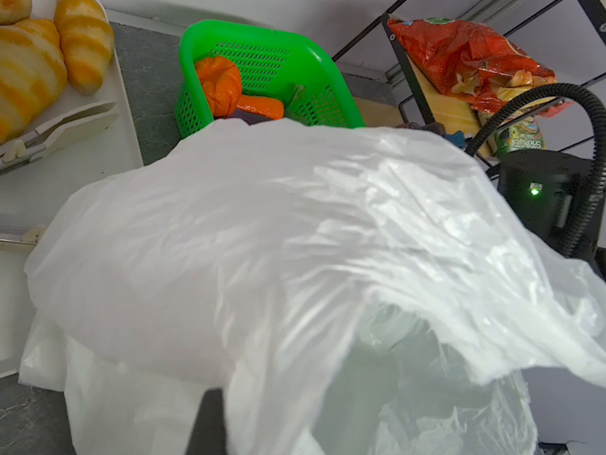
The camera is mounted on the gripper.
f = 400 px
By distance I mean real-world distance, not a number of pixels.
- I'd like to know the distance between the spot at [420, 71] and the spot at [457, 63]. Answer in a sentence.
- The vector from the spot at [420, 71] to the spot at [457, 63] has a length of 45 millimetres.
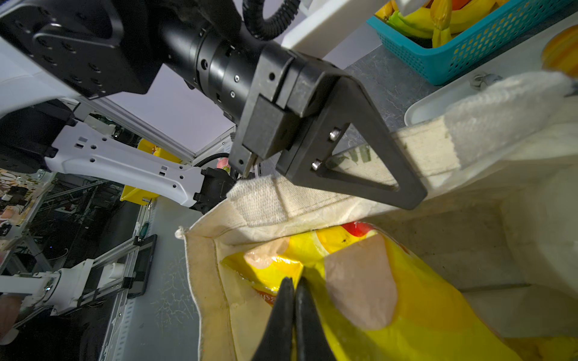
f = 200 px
- I'd like to know the distance between the spot at [233, 301] and the spot at [219, 341]. Answer in a sentence.
- The vector from the spot at [233, 301] to the spot at [219, 341] has a length of 25 millimetres.
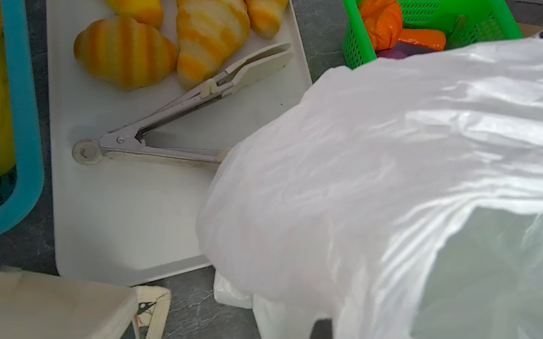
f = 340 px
- I'd like to know the distance between the spot at [215, 12] and the spot at [139, 112]. Answer in a sentence.
- The vector from the spot at [215, 12] to the spot at [139, 112] has a length of 130 millimetres.
